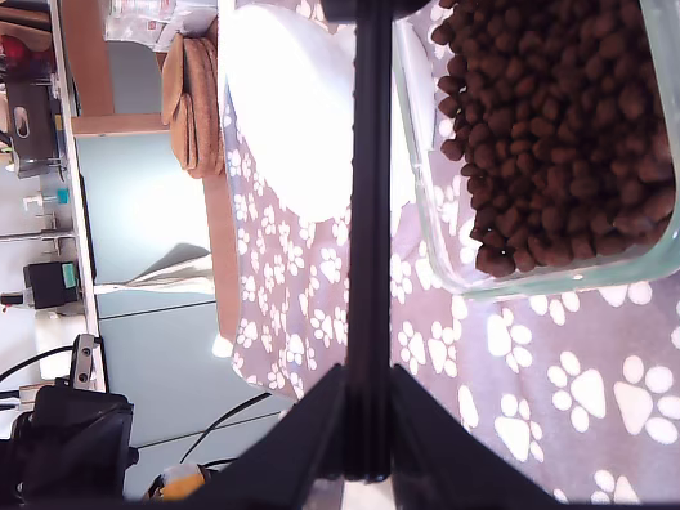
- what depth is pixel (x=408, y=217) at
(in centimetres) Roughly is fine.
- Roughly 37 centimetres.
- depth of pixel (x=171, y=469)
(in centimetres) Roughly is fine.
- Roughly 57 centimetres.
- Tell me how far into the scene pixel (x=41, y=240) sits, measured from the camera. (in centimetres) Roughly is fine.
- Roughly 251 centimetres.
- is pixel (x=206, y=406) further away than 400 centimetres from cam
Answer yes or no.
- No.
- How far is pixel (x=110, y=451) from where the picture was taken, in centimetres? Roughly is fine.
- Roughly 38 centimetres.
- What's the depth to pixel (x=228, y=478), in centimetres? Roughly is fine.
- Roughly 8 centimetres.
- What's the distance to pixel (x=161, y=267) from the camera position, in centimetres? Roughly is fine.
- Roughly 216 centimetres.
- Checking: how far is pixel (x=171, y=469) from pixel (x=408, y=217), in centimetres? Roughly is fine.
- Roughly 37 centimetres.
